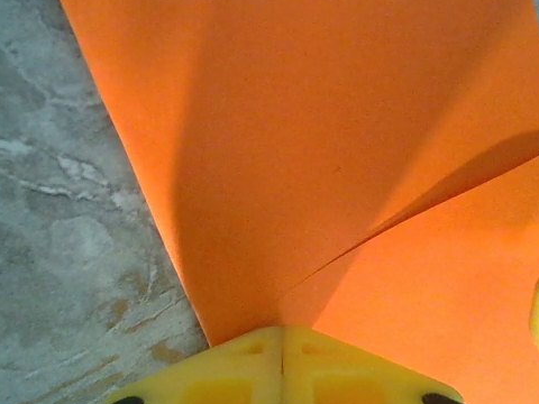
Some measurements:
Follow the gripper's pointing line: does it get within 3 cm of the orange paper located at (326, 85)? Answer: No
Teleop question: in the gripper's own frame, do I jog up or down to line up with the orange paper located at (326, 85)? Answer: Up
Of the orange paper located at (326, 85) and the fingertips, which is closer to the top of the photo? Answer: The orange paper located at (326, 85)
